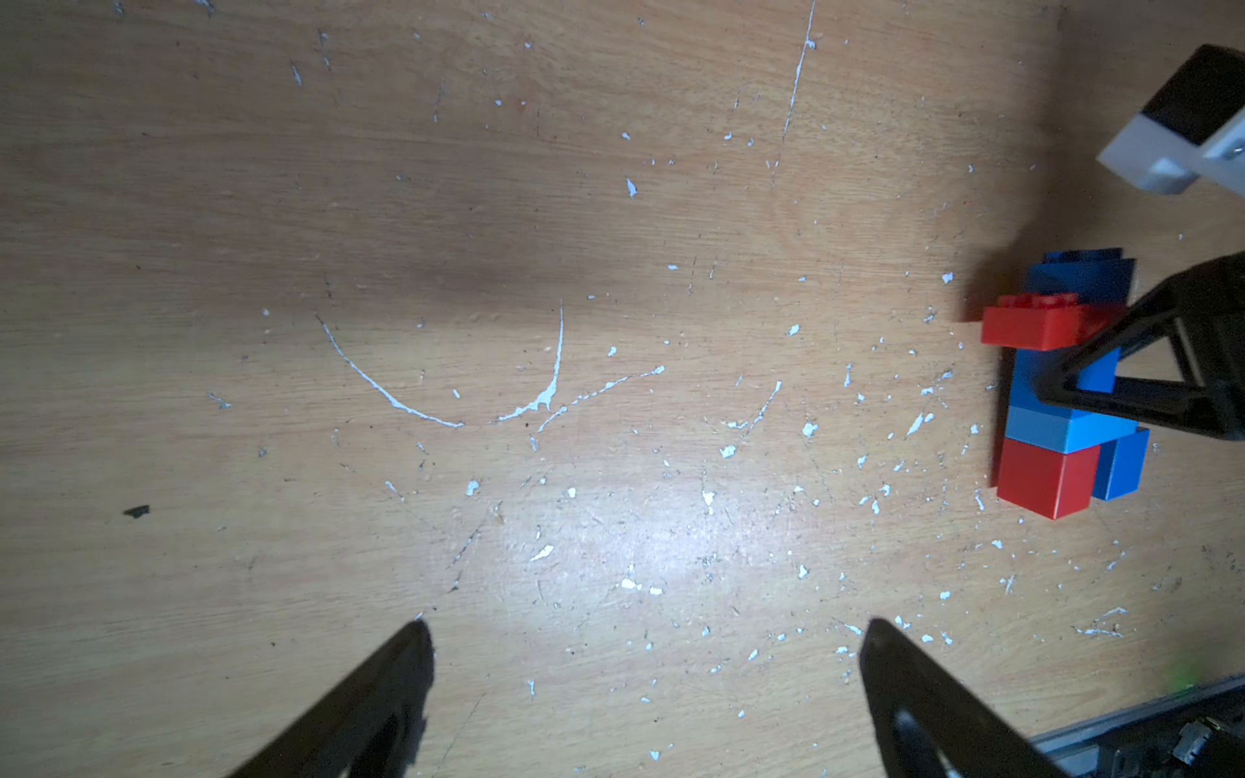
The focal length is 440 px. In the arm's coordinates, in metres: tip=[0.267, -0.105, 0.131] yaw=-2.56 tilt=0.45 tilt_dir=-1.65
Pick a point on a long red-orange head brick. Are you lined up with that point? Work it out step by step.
Long red-orange head brick: at (1045, 325)
Going straight down, the gripper lands at: (557, 468)
Error right in the picture ≈ 0.236 m
Error up in the picture ≈ 0.065 m
Picture right, in the arm's axes = (cos(yaw), sin(yaw)) = (cos(-2.56), sin(-2.56)) = (-0.836, -0.549)
Picture up, in the arm's axes = (-sin(yaw), cos(yaw)) = (0.549, -0.836)
Move = error right × picture right + error up × picture up = 0.236 × (-0.836, -0.549) + 0.065 × (0.549, -0.836) = (-0.162, -0.184) m
Target = tip + move = (0.267, -0.105) + (-0.162, -0.184) = (0.105, -0.289) m
Distance to move = √((-0.162)² + (-0.184)²) = 0.245 m
Lined up (within 0.02 m)? 0.245 ≥ 0.02, so no
